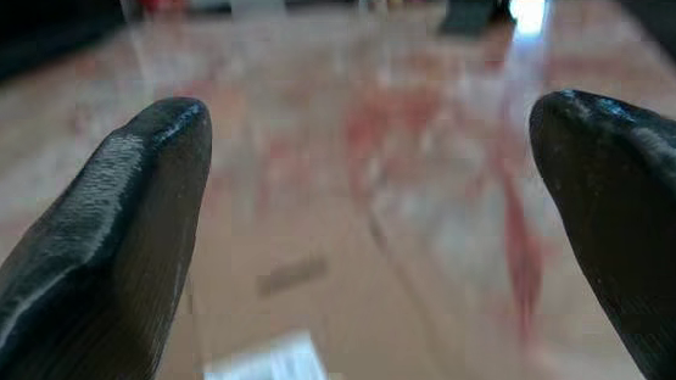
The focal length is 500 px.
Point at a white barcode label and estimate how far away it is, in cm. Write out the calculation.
Location: (283, 376)
Edge pixels: (205, 371), (324, 371)
Apparent size = 324 - 205 = 119 px
True size: about 5.3 cm
Distance = focal length * true size / apparent size = 500 * 5.3 / 119 = 22.3 cm
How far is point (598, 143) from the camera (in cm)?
7.9
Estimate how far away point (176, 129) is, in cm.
8.1
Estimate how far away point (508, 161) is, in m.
0.356
